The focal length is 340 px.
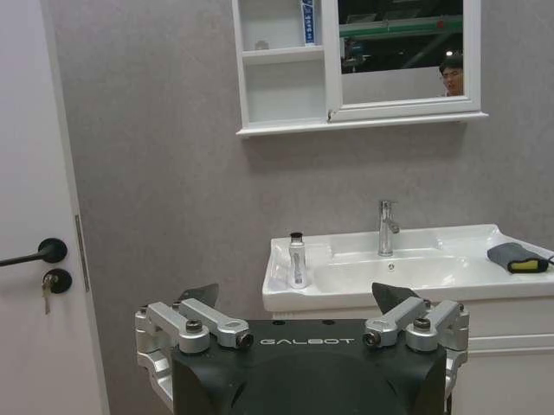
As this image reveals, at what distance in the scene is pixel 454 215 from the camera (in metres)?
1.235

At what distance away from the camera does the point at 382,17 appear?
106.4 centimetres

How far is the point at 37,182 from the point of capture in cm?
67.6

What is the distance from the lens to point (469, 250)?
1153 mm

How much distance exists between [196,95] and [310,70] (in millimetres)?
406

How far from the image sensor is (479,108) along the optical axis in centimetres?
107.3

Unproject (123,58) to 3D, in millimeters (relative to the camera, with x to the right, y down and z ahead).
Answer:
(-548, -540, 1187)

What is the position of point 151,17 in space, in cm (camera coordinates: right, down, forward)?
(-44.0, -67.1, 116.5)

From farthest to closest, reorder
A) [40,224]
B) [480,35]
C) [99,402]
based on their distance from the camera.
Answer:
[480,35], [99,402], [40,224]

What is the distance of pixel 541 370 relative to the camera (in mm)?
824

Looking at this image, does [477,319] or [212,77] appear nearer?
[477,319]

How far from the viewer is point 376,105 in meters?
1.076

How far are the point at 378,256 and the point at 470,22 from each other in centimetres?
79.3

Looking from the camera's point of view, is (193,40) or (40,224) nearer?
(40,224)

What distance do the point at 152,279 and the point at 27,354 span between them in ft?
1.943

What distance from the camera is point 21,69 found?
0.652m

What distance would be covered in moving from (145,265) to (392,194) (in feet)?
3.144

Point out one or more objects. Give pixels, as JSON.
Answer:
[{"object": "small clear bottle", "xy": [296, 260]}]
